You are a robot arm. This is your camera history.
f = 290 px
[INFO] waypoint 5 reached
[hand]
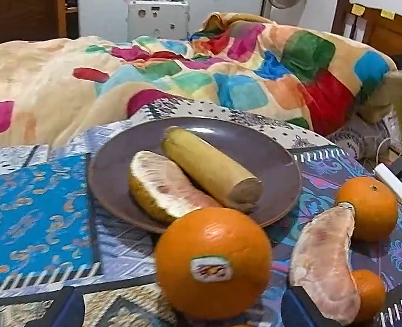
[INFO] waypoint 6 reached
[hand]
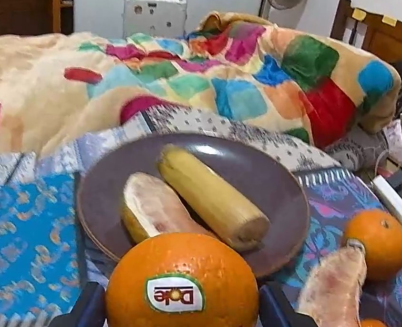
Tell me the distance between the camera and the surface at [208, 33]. 1107 millimeters.
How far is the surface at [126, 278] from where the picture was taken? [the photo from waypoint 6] 100 millimeters.
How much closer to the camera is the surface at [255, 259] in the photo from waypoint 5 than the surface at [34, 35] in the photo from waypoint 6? 1886 millimeters.
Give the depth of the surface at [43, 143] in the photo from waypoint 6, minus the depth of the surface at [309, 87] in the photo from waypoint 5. -276 millimeters.
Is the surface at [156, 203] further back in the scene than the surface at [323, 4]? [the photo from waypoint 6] No.
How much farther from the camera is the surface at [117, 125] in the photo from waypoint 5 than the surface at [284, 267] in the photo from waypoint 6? 246 millimeters.
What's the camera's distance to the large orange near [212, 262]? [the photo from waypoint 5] 133 millimeters.
